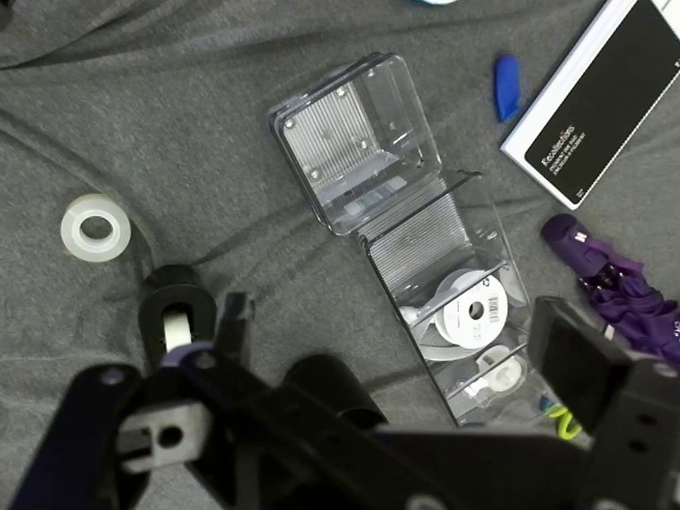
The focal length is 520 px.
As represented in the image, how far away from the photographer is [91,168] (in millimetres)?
402

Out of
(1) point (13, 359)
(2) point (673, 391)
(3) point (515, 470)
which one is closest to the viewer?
(3) point (515, 470)

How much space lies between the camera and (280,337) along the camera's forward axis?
52.6 centimetres

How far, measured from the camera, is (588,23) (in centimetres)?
52.1

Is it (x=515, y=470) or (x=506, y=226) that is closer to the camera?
(x=515, y=470)

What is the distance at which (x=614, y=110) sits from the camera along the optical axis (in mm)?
560

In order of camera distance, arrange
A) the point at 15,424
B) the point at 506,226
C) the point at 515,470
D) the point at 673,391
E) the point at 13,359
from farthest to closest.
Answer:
the point at 506,226 → the point at 15,424 → the point at 13,359 → the point at 673,391 → the point at 515,470

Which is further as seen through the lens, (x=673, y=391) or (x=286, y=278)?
(x=286, y=278)

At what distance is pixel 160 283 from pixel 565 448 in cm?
36.6

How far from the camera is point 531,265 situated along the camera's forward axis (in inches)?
24.05

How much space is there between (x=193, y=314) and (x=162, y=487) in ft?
0.815

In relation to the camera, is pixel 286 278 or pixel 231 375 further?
pixel 286 278

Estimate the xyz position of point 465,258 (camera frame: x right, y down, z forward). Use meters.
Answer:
(0.132, 0.003, 0.566)

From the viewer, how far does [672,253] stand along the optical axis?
69.2cm

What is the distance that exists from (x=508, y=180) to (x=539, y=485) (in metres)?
0.503

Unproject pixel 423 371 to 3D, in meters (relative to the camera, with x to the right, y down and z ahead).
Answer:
(0.097, 0.137, 0.620)

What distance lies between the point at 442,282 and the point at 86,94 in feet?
1.249

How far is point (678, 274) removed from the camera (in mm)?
711

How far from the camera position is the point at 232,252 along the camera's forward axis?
47.1 centimetres

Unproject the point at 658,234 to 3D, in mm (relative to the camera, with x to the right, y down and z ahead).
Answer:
(388, -25, 669)

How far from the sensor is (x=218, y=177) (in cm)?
44.3

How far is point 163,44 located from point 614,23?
426 millimetres

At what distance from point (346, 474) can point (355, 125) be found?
15.54 inches
